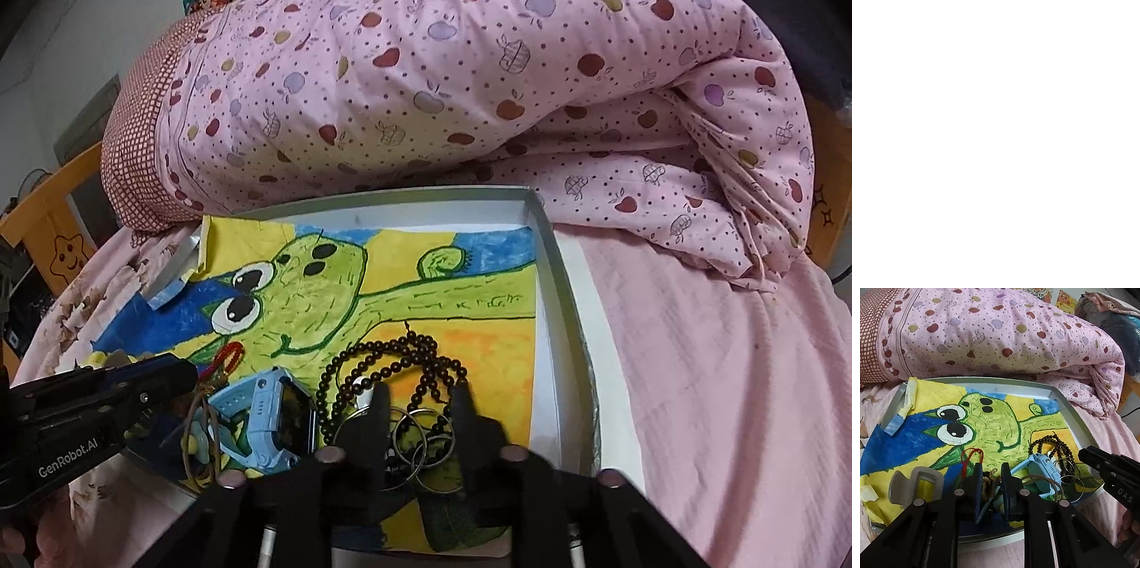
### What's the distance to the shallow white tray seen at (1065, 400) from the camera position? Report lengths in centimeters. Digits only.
28.3

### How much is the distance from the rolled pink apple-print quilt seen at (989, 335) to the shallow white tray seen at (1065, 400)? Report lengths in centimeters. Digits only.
21.6

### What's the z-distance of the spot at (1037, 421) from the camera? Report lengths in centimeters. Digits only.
24.8

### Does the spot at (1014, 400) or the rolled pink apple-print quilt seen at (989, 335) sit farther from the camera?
spot at (1014, 400)

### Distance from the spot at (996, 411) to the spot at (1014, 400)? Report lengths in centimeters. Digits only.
5.7

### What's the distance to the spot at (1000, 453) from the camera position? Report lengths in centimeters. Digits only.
18.5

